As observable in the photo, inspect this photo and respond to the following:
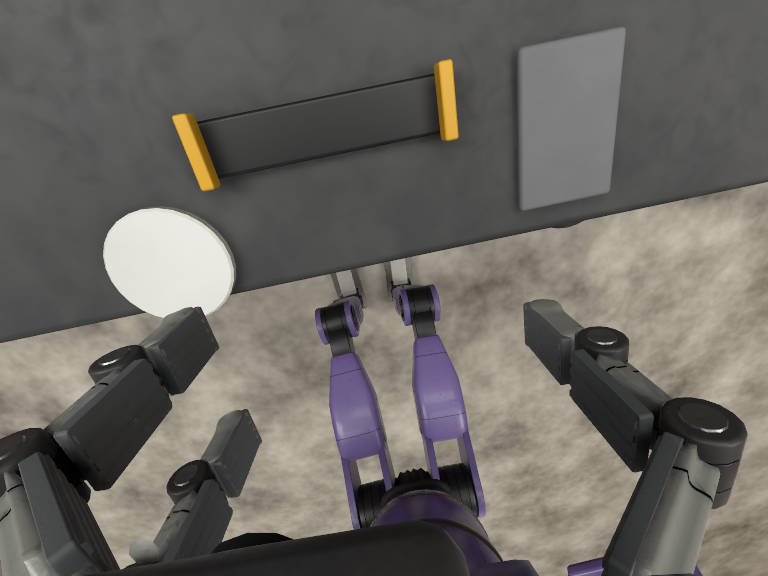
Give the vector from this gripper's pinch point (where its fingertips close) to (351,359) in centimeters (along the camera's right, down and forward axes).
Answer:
(-7.1, 13.6, 64.3)

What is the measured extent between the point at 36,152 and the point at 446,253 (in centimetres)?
116.8

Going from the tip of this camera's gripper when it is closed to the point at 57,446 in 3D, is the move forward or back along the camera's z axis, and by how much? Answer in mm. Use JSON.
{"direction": "back", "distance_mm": 66}

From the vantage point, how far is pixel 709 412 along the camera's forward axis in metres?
0.08

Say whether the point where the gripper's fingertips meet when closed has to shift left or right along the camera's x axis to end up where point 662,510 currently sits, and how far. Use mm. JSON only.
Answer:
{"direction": "right", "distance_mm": 56}

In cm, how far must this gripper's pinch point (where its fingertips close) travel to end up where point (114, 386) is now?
9.1

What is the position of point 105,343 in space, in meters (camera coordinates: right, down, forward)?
(-1.064, 0.212, 1.326)

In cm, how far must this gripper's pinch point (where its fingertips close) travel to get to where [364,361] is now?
136.6

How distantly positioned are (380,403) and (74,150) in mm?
1498

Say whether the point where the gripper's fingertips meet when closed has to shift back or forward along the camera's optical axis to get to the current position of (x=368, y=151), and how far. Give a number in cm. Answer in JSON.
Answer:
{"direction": "forward", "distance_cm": 11.9}

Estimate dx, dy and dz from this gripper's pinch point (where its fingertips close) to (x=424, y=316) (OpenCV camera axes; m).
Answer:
(0.099, 0.040, 0.669)

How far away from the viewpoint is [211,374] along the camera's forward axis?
1434 mm

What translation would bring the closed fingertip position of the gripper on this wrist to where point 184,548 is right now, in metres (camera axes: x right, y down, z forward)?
(-0.058, 0.053, -0.045)

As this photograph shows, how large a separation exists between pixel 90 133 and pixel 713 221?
188.5 cm

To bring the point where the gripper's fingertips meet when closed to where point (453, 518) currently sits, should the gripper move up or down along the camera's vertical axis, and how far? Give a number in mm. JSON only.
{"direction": "down", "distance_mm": 318}

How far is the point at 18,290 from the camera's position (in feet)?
0.95

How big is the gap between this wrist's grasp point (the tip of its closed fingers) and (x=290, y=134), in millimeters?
185

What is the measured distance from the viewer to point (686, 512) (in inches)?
2.66

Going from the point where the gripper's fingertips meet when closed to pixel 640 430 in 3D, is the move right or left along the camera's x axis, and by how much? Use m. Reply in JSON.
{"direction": "right", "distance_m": 0.067}

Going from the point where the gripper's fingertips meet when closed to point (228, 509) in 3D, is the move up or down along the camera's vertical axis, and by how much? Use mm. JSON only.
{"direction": "down", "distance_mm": 57}
